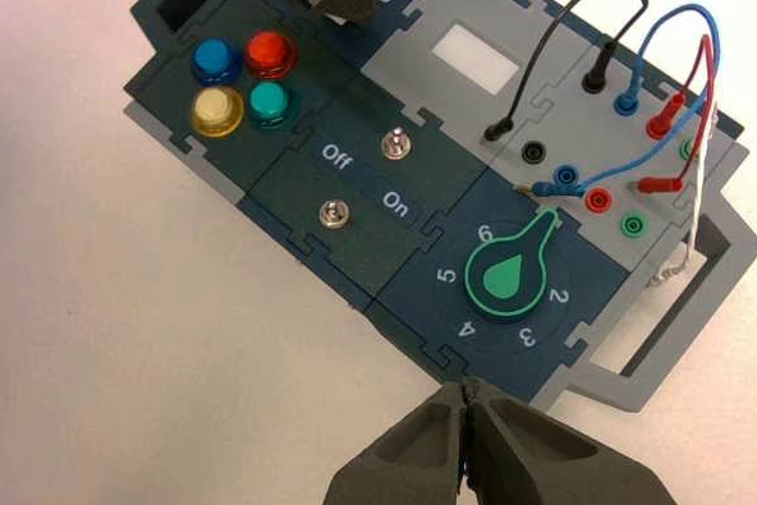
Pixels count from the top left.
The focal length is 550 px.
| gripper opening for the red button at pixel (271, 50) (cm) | 3 |
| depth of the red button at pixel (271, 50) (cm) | 32 |
